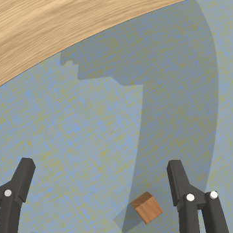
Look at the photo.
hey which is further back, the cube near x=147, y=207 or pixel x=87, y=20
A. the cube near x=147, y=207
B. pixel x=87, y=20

B

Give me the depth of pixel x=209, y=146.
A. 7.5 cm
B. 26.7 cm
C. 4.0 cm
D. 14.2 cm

B

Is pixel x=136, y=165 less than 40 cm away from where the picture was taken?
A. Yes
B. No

A

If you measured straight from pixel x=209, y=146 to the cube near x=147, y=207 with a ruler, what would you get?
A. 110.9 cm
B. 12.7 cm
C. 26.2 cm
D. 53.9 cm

B

